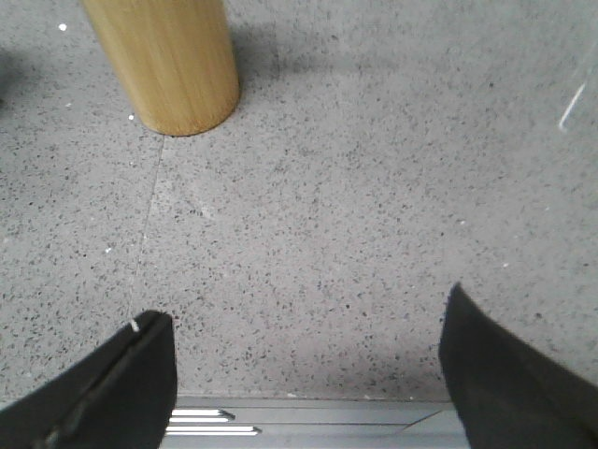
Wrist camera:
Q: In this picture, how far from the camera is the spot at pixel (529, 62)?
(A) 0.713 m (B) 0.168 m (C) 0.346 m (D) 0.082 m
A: C
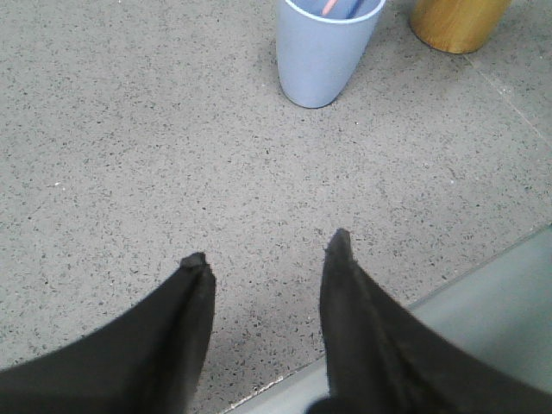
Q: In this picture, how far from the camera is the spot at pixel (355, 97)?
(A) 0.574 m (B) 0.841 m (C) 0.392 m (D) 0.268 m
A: C
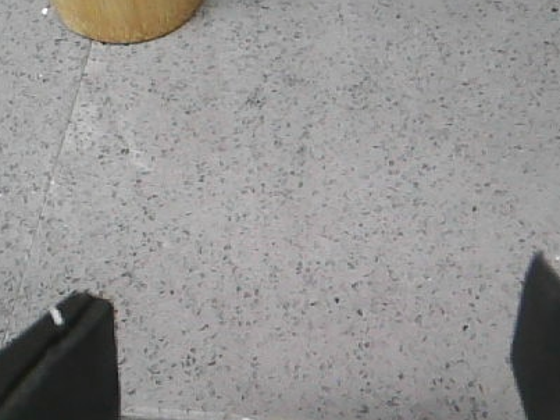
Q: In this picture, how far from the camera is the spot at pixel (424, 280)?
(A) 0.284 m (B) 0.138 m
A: A
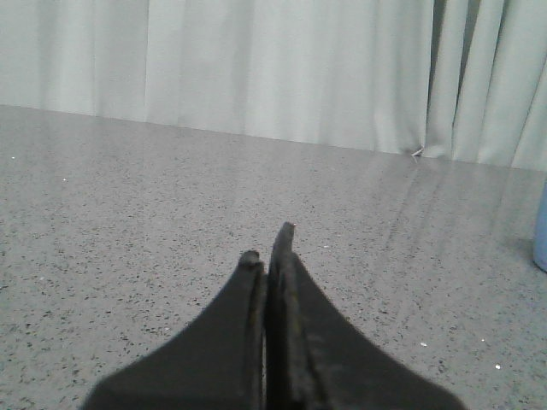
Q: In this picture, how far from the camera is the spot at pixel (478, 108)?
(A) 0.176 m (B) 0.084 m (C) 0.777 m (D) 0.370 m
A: C
